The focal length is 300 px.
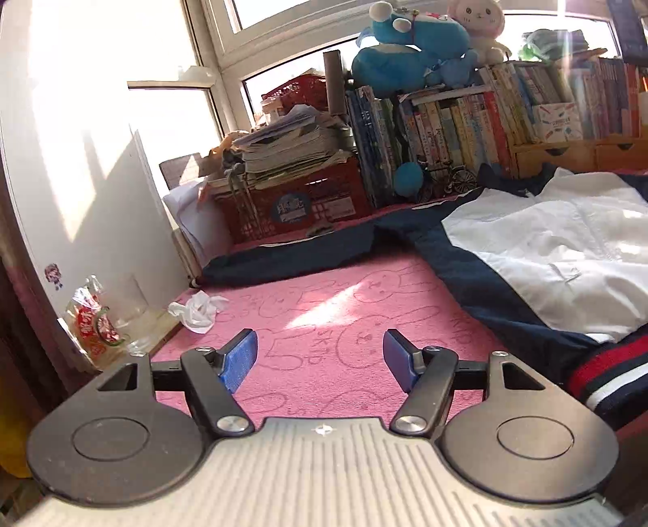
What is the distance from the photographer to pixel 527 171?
1.825 ft

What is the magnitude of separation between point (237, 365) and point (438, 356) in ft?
0.249

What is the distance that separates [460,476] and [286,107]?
29.32 inches

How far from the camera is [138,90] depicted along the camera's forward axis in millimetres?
567

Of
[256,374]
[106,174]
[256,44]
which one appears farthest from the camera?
[256,44]

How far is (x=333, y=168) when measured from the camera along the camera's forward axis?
25.89 inches

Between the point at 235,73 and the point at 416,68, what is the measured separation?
59.4 cm

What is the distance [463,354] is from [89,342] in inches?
19.03

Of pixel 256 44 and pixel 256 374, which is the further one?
pixel 256 44

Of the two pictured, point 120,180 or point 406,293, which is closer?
point 406,293

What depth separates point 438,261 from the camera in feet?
1.083

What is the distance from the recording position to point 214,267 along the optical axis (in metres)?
0.570

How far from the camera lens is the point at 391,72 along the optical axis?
0.571 metres

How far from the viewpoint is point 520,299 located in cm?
20.7

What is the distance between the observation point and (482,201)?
0.469 meters

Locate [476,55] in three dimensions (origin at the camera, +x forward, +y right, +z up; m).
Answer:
(0.508, 0.353, 0.478)

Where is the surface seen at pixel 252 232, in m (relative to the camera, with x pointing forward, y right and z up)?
(0.772, -0.184, 0.079)

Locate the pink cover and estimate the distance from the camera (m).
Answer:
[324, 324], 0.321 m
